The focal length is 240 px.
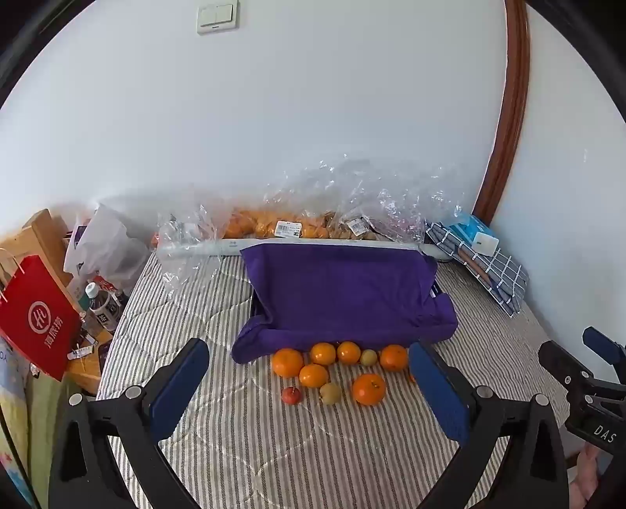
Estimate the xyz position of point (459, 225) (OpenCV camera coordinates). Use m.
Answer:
(0.417, -0.129, 0.566)

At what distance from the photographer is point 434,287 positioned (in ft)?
1.363

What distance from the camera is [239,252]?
47.6 centimetres

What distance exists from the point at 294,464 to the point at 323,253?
36.8cm

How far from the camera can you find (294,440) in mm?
231

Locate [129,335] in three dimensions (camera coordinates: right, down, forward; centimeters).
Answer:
(-30.2, 10.7, 31.0)

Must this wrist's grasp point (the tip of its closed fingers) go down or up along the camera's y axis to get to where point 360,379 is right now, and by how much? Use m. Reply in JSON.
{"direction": "down", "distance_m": 0.098}

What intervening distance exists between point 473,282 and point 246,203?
0.583m

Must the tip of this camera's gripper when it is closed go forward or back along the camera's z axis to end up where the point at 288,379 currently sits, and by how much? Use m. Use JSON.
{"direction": "forward", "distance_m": 0.167}

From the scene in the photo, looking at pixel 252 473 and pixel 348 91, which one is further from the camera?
pixel 348 91

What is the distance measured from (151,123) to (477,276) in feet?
2.763

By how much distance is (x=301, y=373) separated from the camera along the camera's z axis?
280 millimetres

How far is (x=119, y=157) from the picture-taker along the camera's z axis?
1.407 ft

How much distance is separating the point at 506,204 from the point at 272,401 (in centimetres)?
82.6

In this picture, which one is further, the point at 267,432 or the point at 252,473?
the point at 267,432

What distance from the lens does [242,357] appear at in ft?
0.994

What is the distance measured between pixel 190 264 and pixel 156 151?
1.068 ft

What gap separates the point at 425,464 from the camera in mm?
201

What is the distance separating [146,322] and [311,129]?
0.518 meters

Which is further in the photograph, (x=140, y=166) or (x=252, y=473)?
(x=140, y=166)

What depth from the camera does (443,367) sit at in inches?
3.03

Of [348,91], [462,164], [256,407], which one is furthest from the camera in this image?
[462,164]

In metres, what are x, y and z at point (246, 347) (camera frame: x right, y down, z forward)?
(-0.084, 0.101, 0.302)

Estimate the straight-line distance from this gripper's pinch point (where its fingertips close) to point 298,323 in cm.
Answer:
23.8

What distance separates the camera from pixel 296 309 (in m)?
0.384

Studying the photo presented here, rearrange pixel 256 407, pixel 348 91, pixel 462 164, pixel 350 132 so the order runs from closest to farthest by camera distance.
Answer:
pixel 256 407
pixel 348 91
pixel 350 132
pixel 462 164

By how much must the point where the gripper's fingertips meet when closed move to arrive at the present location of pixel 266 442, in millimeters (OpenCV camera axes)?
(-50, 163, 95)
